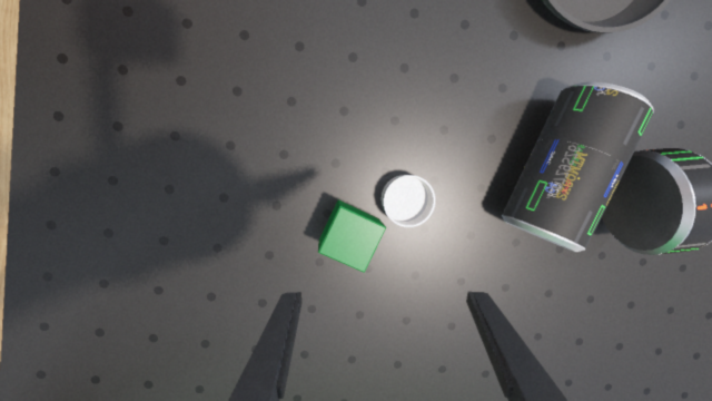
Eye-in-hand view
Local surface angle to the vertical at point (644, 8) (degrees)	28°
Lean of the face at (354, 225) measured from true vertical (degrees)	90°
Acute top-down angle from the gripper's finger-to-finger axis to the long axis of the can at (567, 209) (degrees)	66°
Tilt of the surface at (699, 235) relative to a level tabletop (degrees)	28°
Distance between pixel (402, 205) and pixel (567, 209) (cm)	13 cm
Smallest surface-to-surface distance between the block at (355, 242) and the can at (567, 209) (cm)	10 cm
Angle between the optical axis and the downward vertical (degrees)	9°
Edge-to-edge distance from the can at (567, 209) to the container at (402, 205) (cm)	6 cm
